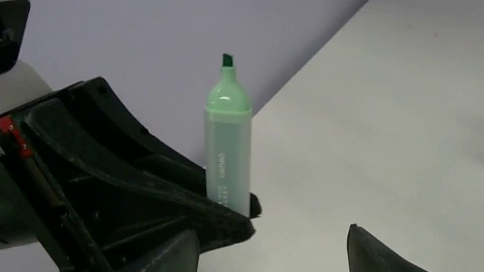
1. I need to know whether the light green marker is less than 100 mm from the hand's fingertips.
yes
